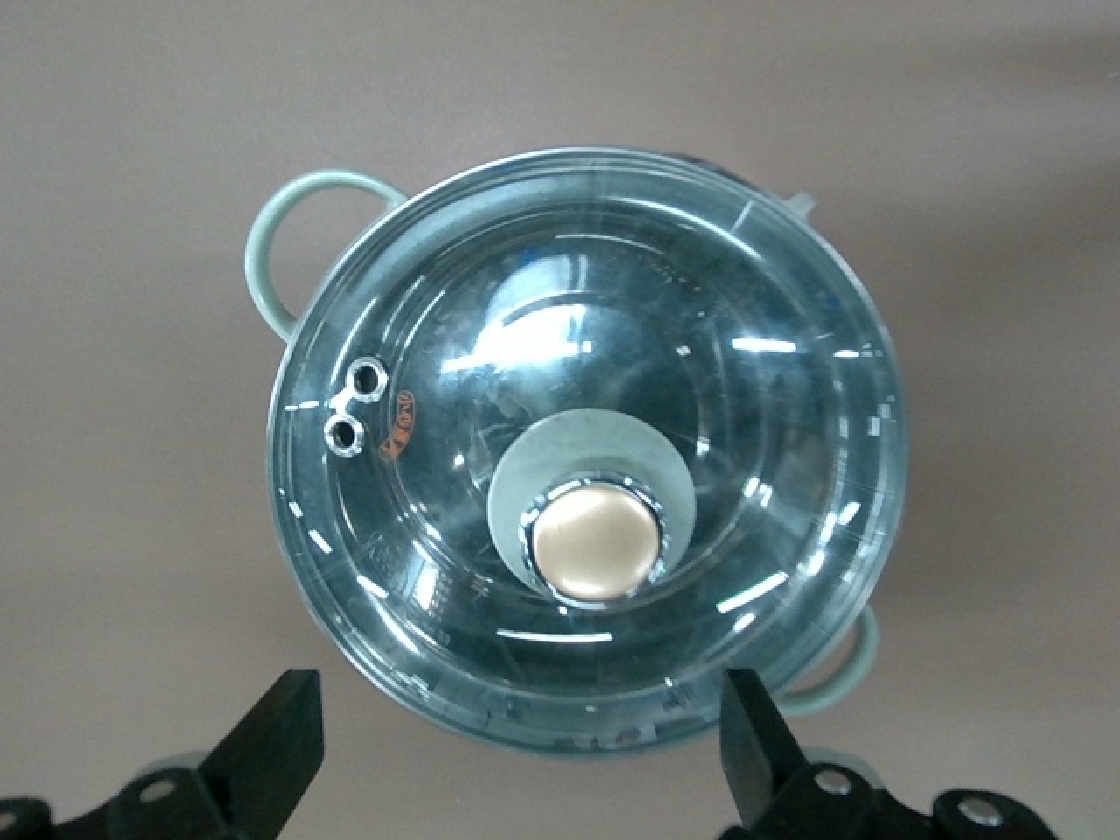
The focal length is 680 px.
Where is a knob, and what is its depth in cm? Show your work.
Pixel: (599, 539)
Opposite edges: (527, 539), (662, 545)
Size in pixels = sqrt((662 - 527)**2 + (545 - 539)**2) = 135 px
Actual size ~ 4.0 cm
Depth = focal length * actual size / size in pixels = 680 * 4.0 / 135 = 20.1 cm
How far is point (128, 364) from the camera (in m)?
0.376
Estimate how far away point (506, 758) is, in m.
0.440
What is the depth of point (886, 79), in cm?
35.2
